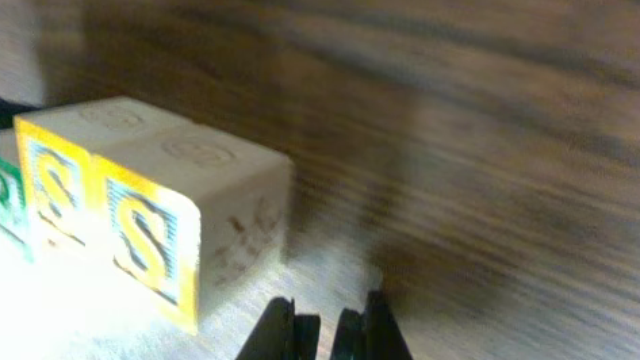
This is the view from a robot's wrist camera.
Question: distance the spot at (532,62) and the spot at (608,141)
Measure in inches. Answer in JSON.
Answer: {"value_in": 0.7}

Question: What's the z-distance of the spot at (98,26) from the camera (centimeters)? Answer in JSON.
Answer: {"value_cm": 12.3}

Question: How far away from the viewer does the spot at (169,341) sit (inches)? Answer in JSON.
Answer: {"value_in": 6.0}

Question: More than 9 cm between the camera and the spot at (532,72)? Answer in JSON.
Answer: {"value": false}

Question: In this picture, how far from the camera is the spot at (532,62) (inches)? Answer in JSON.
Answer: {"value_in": 2.8}

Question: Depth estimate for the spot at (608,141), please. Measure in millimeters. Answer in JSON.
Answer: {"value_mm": 69}

